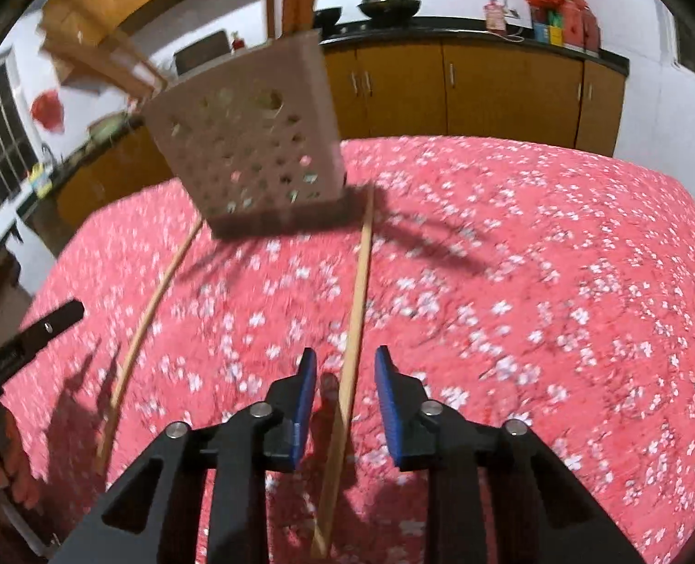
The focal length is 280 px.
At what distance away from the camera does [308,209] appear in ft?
0.669

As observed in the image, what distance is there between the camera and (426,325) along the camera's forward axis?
14.5 cm

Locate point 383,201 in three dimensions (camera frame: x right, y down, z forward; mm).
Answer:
(29, -66, 223)

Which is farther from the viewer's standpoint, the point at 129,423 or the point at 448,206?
the point at 448,206

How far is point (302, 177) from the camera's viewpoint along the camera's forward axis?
18.2cm

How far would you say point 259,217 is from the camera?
0.693 ft

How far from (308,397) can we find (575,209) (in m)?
0.257

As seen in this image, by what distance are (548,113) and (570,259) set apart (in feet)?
4.689

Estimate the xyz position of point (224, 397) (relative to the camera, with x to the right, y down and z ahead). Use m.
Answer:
(-0.067, 0.063, 0.136)

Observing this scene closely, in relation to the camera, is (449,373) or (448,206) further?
(448,206)

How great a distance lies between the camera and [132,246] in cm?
26.8

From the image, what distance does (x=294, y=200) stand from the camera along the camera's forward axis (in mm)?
198

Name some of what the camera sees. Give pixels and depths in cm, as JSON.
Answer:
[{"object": "holder", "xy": [250, 138], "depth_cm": 15.7}]

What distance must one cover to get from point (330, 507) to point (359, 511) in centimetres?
1.2

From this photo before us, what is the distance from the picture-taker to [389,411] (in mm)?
83

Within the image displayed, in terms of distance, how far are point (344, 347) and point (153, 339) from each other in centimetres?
14.5

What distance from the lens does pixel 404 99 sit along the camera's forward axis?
1055 millimetres

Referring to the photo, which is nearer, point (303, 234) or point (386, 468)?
point (386, 468)
